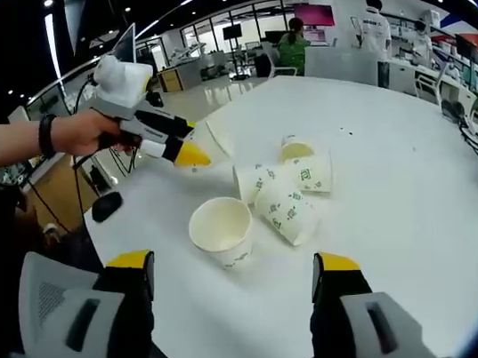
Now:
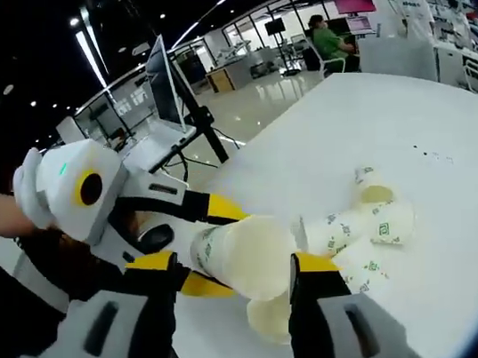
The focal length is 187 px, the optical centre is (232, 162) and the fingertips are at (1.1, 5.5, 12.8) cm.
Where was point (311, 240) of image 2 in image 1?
[241, 180]
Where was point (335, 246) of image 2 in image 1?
[262, 186]
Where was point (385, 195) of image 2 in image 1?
[305, 152]
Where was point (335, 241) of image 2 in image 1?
[262, 182]
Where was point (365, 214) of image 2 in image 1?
[288, 164]
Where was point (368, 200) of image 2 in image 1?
[291, 156]
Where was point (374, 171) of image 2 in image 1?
[295, 137]
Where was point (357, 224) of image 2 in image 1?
[280, 170]
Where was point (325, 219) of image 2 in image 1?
[253, 166]
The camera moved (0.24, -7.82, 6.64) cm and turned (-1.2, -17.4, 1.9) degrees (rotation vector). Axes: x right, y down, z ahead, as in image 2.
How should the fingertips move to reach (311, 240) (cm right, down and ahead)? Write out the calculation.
Same point in image 1: (241, 180)
Lens distortion: too large to triangulate
Depth by eye: about 20.3 cm
Right of the camera: about 9.8 cm
Down from the camera: about 9.6 cm
Offset = (right, down, depth) - fingertips = (9.8, 9.6, 20.3) - (1.1, 5.5, 12.8) = (8.7, 4.1, 7.5) cm
Would closing now pinch that exact spot? no
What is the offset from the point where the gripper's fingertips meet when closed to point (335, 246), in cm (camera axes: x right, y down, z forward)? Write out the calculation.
Same point in image 1: (262, 186)
Lens distortion: too large to triangulate
Depth by eye: about 19.5 cm
Right of the camera: about 13.1 cm
Down from the camera: about 10.7 cm
Offset = (right, down, depth) - fingertips = (13.1, 10.7, 19.5) - (1.1, 5.5, 12.8) = (12.0, 5.2, 6.7) cm
Would closing now pinch that exact spot? no
